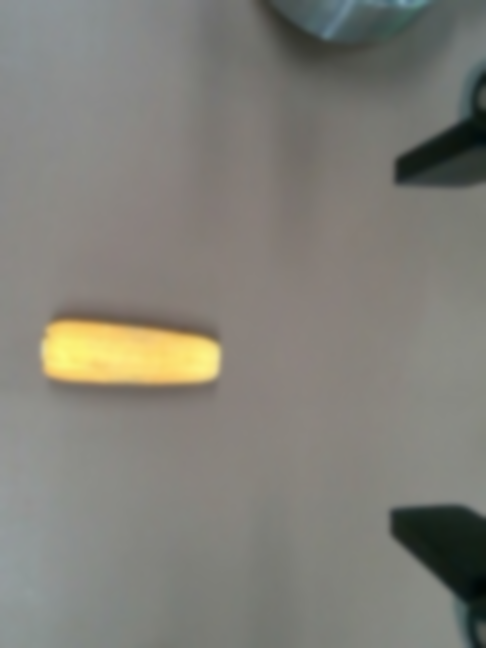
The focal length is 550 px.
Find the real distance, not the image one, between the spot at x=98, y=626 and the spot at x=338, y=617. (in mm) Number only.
245
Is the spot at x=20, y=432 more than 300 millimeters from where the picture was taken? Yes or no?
Yes
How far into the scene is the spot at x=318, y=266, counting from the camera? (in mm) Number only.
556
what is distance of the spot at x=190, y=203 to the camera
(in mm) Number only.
513
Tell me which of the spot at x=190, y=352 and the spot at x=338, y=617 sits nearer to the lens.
spot at x=190, y=352
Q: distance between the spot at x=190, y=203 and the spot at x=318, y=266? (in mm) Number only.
144
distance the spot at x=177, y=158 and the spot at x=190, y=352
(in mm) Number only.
184
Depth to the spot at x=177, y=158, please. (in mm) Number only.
508
